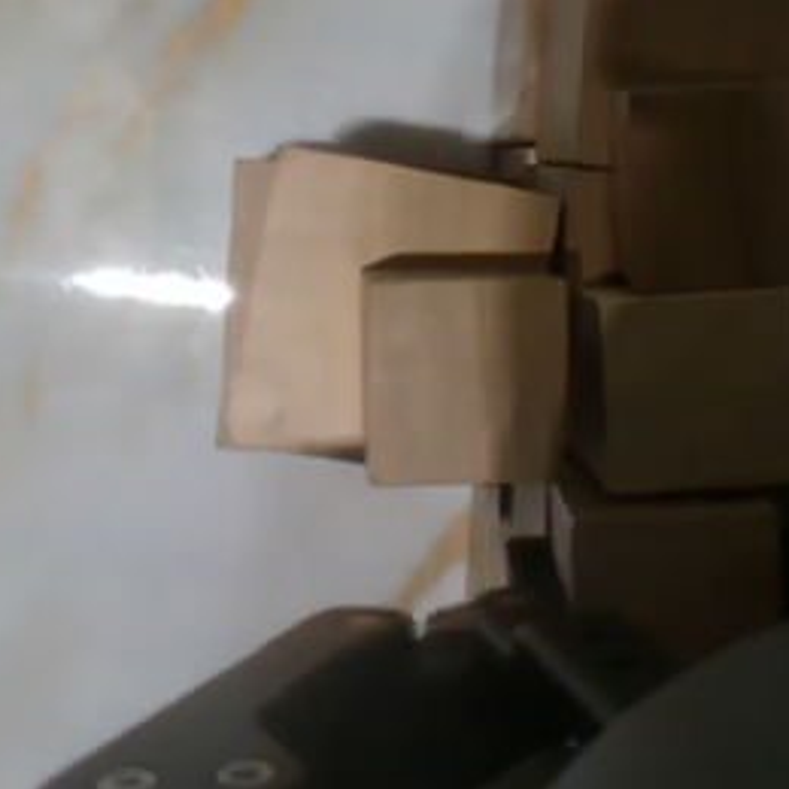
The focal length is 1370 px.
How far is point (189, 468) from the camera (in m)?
0.334
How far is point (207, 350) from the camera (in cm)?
33.2
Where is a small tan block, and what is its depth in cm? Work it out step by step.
Pixel: (687, 356)
Edge pixels: (690, 295), (690, 490)
Apparent size = 490 - 295 = 195 px
Actual size ≈ 2.8 cm
Depth = focal length × actual size / apparent size = 1370 × 2.8 / 195 = 19.7 cm
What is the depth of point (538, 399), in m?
0.209
